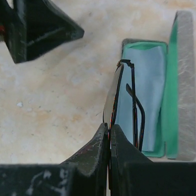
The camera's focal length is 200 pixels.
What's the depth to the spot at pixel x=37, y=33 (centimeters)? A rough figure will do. 19 cm
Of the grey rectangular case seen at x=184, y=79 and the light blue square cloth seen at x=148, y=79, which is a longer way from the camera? The light blue square cloth
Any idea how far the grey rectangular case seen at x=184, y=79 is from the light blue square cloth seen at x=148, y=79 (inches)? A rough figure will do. 3 in
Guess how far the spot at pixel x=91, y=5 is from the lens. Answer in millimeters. 321 mm
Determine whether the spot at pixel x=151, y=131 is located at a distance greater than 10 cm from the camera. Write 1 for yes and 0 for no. 1
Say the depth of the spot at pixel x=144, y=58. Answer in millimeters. 265 mm
